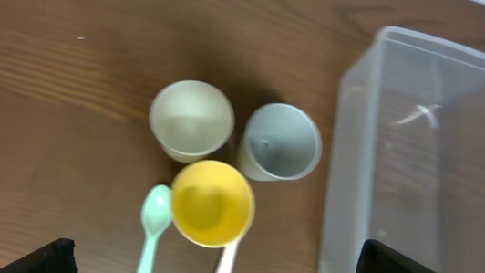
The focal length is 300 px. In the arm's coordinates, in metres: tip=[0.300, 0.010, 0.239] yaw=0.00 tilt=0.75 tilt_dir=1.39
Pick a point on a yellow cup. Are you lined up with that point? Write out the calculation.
Yellow cup: at (213, 202)
Spot straight below the gripper: (173, 241)
Error right in the picture ≈ 0.043 m
Error up in the picture ≈ 0.044 m
Picture right, in the arm's axes = (cos(yaw), sin(yaw)) = (cos(0.00), sin(0.00)) = (1.000, 0.000)
Picture up, in the arm's axes = (-sin(yaw), cos(yaw)) = (0.000, 1.000)
Move = error right * picture right + error up * picture up = 0.043 * (1.000, 0.000) + 0.044 * (0.000, 1.000) = (0.043, 0.044) m
New position = tip + move = (0.300, 0.010) + (0.043, 0.044) = (0.343, 0.054) m
Length of the move = sqrt(0.043^2 + 0.044^2) = 0.062 m
Lined up (within 0.02 m)? 0.062 >= 0.02, so no
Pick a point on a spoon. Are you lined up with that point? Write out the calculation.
Spoon: at (157, 213)
Spot straight below the gripper: (173, 241)
Error right in the picture ≈ -0.020 m
Error up in the picture ≈ 0.030 m
Picture right, in the arm's axes = (cos(yaw), sin(yaw)) = (cos(0.00), sin(0.00)) = (1.000, 0.000)
Picture up, in the arm's axes = (-sin(yaw), cos(yaw)) = (0.000, 1.000)
Move = error right * picture right + error up * picture up = -0.020 * (1.000, 0.000) + 0.030 * (0.000, 1.000) = (-0.020, 0.030) m
New position = tip + move = (0.300, 0.010) + (-0.020, 0.030) = (0.280, 0.040) m
Length of the move = sqrt((-0.020)^2 + 0.030^2) = 0.036 m
Lined up (within 0.02 m)? 0.036 >= 0.02, so no
